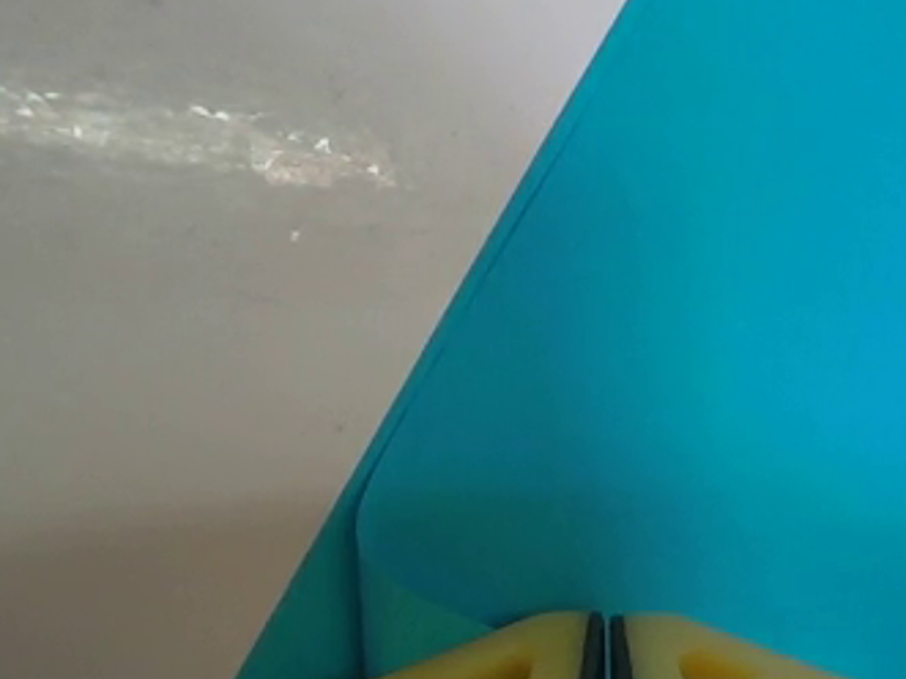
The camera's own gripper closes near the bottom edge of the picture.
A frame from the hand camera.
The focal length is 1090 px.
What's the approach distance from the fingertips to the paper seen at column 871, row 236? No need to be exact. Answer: 4 centimetres
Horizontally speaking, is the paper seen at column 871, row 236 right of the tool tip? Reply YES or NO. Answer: YES
